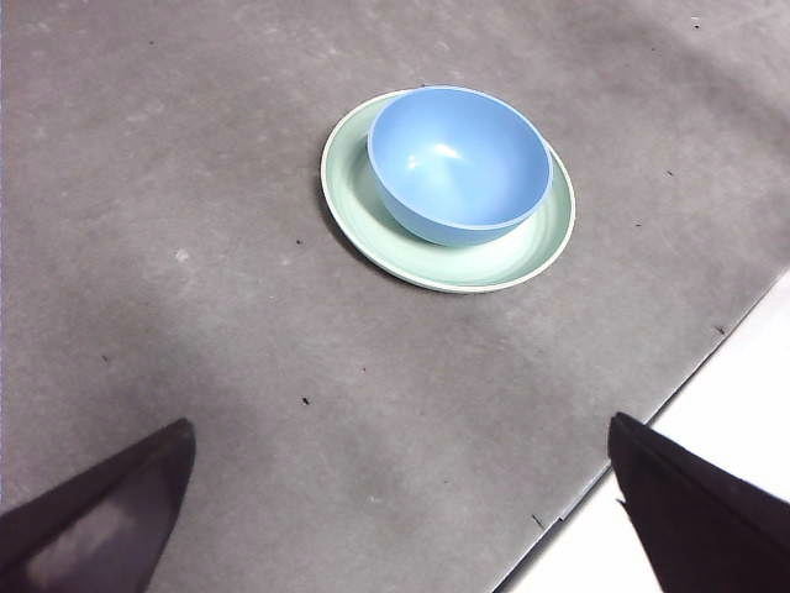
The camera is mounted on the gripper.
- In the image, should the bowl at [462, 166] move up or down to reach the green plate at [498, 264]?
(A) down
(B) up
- (A) down
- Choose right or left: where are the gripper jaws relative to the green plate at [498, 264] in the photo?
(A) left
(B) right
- (A) left
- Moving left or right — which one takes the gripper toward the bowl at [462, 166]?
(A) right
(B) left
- (A) right
